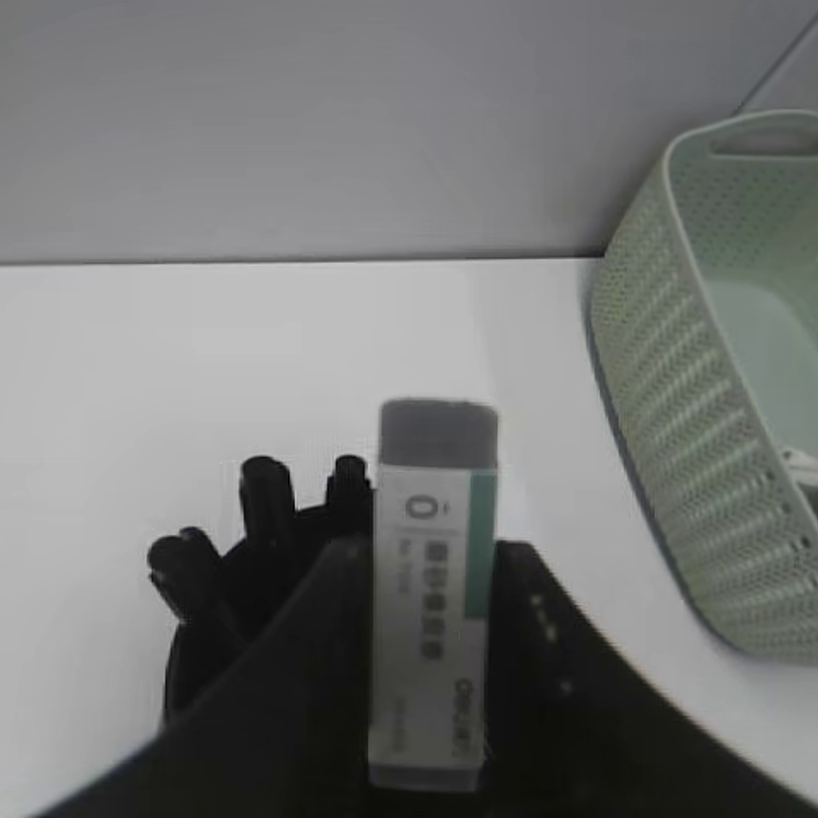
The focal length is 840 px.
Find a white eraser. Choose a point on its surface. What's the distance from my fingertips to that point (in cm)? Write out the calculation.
Where the fingertips would meet: at (426, 599), depth ≈ 12.0 cm
White eraser: at (437, 597), depth ≈ 10.5 cm
Forward = object depth − fingertip depth = 10.5 − 12.0 = -1.5 cm
Right of the fingertips ≈ 0.1 cm
Down from the fingertips ≈ -0.4 cm
Straight-line distance = √(forward² + right² + down²) = √((-1.5)² + 0.1² + (-0.4)²) = 1.6 cm
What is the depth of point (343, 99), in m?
0.275
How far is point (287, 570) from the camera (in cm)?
19.0
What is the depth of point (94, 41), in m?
0.237
